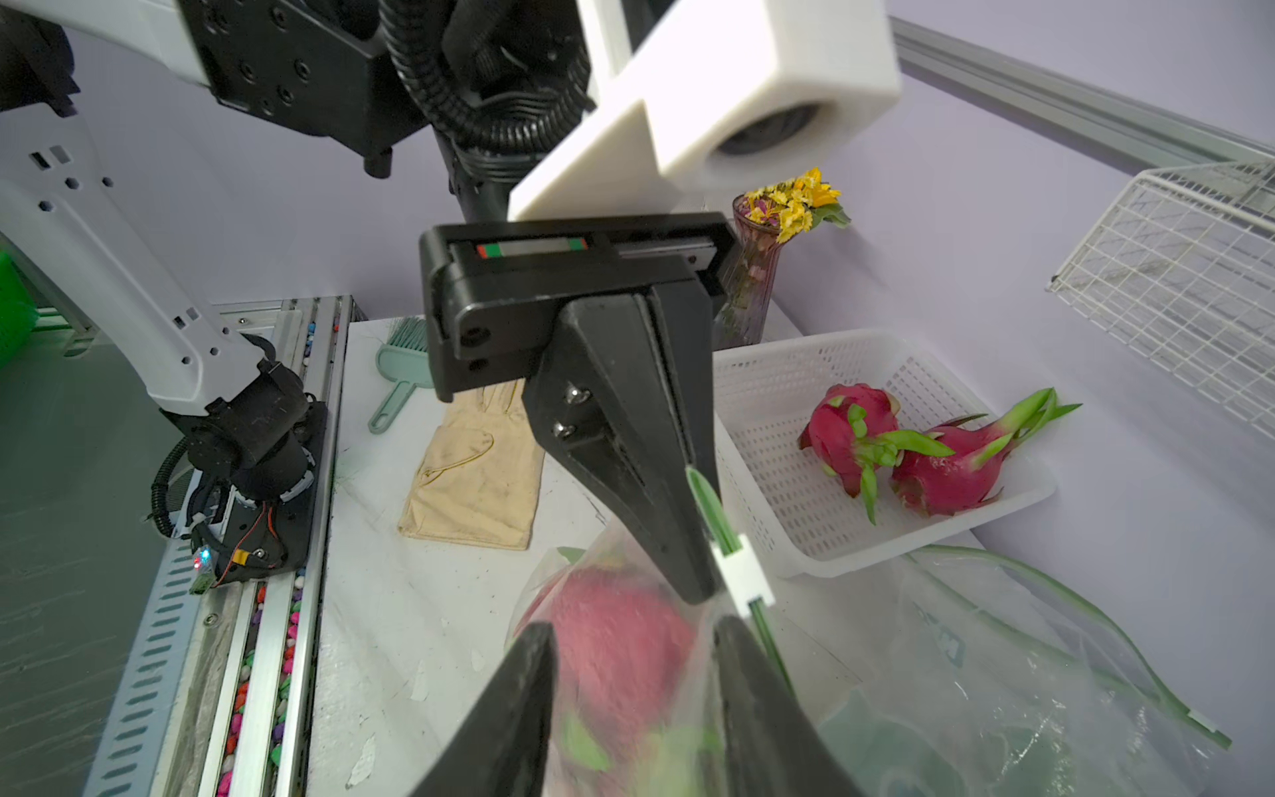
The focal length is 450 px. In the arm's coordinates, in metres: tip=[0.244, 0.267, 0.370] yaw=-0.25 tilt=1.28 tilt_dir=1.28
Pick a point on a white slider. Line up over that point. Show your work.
White slider: at (745, 574)
Where the gripper would land: below the image
Gap right in the image ≈ 0.022 m
Gap up in the image ≈ 0.010 m
Image right, in the arm's axes = (cos(yaw), sin(yaw)) = (cos(-0.25), sin(-0.25)) = (0.969, -0.247)
Image up, in the arm's axes = (-sin(yaw), cos(yaw)) = (0.247, 0.969)
Move = gap right × image right + gap up × image up = 0.022 × (0.969, -0.247) + 0.010 × (0.247, 0.969) = (0.024, 0.004) m
Target = tip + move = (0.244, 0.267) + (0.024, 0.004) = (0.268, 0.271) m
Length of the move = √(0.024² + 0.004²) = 0.024 m
Lined up before the move (within 0.02 m)? 0.024 ≥ 0.02, so no
